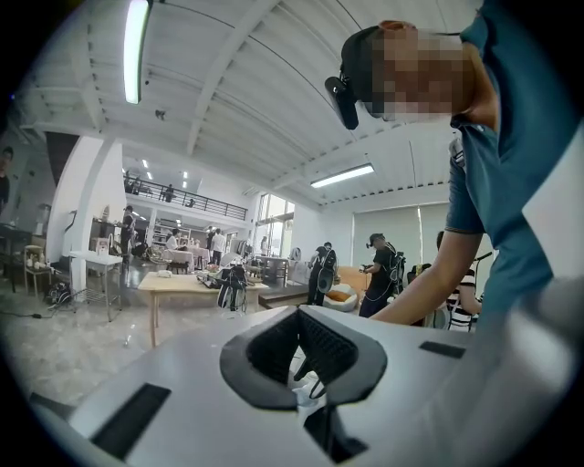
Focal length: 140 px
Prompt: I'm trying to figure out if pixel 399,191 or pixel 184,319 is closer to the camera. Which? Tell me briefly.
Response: Between pixel 399,191 and pixel 184,319, the one closer to the camera is pixel 184,319.

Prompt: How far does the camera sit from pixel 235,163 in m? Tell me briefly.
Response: Pixel 235,163 has a depth from the camera of 2.48 m.

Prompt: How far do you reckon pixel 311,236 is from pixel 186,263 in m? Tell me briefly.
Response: The Euclidean distance from pixel 311,236 to pixel 186,263 measures 3.56 m.

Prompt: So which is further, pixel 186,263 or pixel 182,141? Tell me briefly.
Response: Comparing how far pixel 186,263 and pixel 182,141 are from the camera, the farther is pixel 186,263.

